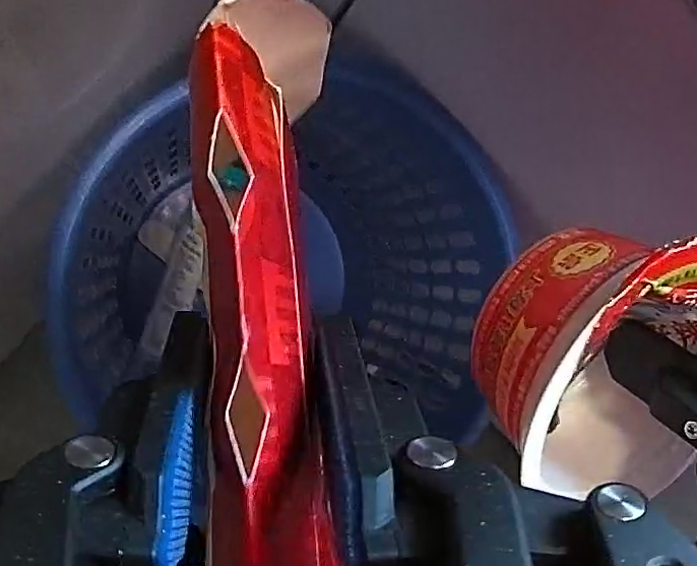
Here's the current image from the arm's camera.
Ranking point (280, 296) and point (120, 476) by distance from the camera, which comes out farther?
point (280, 296)
Ranking point (402, 28) and point (254, 486) by distance from the camera, which comes out farther?
point (402, 28)
Ranking point (396, 455) and point (477, 19) by distance from the camera, which comes out farther?
point (477, 19)
4 centimeters — is point (206, 410) closer than that to the camera?
nope
Between point (120, 476) and point (280, 296), what's the distance?
approx. 4 centimeters
So how far is point (477, 19) from point (402, 28)?
approx. 5 centimeters
